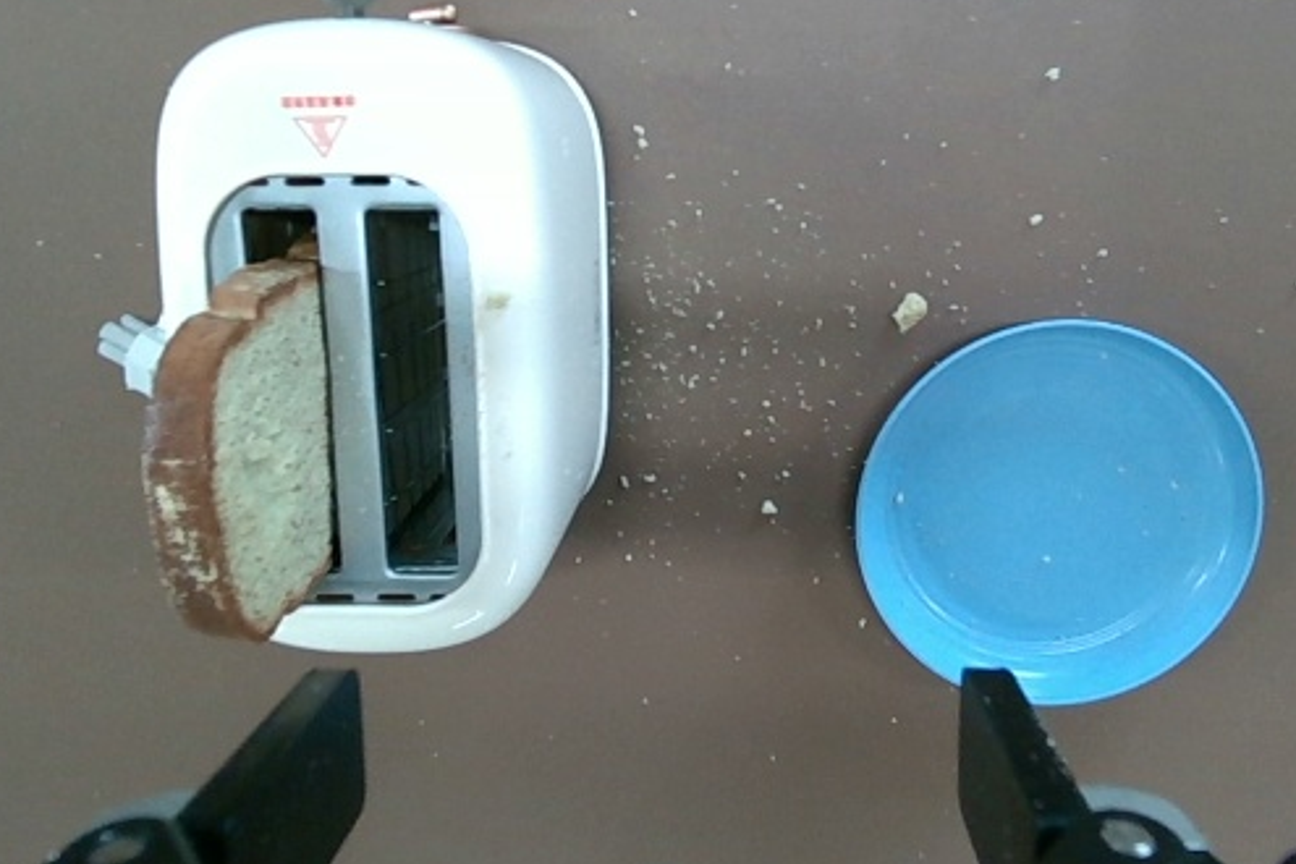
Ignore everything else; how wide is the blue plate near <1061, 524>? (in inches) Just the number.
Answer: 7.8
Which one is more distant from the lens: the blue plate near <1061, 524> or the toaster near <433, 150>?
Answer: blue plate
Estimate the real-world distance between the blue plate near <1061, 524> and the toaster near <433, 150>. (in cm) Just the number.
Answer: 36.1
